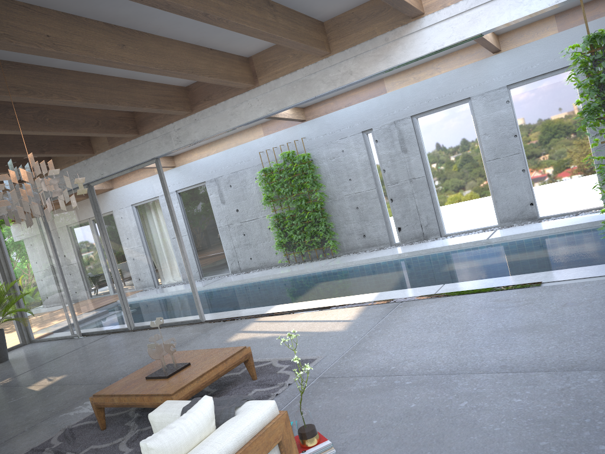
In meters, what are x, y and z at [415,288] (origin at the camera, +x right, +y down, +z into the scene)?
(1.50, 0.82, 6.98)

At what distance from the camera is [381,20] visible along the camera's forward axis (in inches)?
231

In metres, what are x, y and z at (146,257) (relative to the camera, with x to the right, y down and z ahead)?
(-2.65, 0.52, 8.91)

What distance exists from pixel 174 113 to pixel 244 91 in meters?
1.10

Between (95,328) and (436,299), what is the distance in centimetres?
686

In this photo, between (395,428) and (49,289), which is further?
(49,289)

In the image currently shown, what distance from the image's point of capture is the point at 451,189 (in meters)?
10.2

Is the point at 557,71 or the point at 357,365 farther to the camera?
the point at 557,71

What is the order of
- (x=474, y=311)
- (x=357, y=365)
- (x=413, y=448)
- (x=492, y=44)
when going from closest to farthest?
1. (x=413, y=448)
2. (x=357, y=365)
3. (x=474, y=311)
4. (x=492, y=44)

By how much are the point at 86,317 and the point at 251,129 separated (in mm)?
5529

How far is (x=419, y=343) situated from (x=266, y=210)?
26.4 feet

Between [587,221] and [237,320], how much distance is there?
5660 mm

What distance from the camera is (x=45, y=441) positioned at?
16.1ft

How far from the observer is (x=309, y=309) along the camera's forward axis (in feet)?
24.2

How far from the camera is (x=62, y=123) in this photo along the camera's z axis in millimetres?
7109

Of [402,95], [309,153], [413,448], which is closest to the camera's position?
[413,448]

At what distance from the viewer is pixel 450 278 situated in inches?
287

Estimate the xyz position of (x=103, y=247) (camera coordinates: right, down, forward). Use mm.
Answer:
(-3599, 368, 9457)

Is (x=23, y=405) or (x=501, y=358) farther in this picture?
(x=23, y=405)

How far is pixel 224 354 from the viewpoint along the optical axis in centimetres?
495

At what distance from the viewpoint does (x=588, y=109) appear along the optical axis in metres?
4.96

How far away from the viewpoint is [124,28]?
17.1 ft

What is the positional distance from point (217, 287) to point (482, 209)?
247 inches
